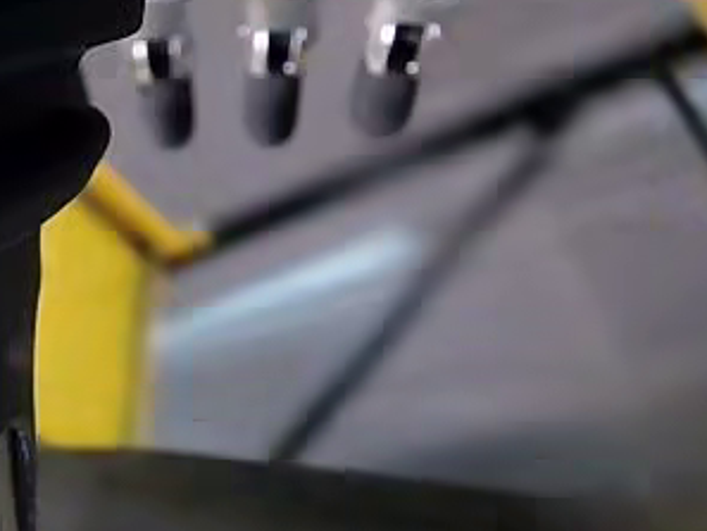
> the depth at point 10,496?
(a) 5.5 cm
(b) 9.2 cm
b
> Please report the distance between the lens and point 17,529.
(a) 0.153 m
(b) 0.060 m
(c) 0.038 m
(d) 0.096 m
d
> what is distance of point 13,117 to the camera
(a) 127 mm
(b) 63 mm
b
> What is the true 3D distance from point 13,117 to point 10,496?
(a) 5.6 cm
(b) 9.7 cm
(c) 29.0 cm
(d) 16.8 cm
a
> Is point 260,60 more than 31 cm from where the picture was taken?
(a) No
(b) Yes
a
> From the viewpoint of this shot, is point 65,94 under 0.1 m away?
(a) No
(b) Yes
b
